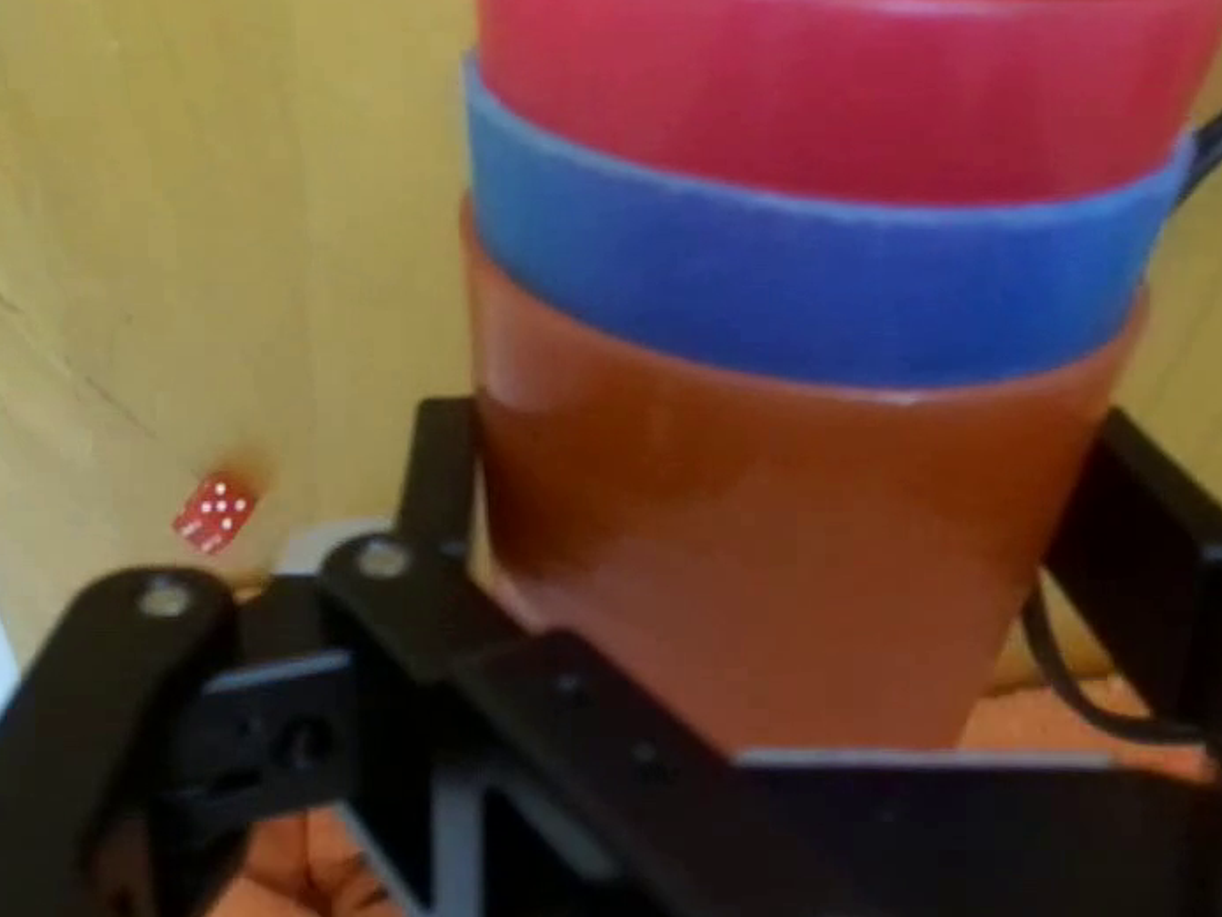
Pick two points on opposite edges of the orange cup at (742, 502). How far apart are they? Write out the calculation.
Actual size ~ 6.2 cm
Edges: (482, 453), (1040, 559)
Size in the image = sqrt((1040 - 482)**2 + (559 - 453)**2) = 568 px
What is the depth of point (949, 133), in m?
0.10
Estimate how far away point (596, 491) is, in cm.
13.2
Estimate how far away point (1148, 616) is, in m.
0.13
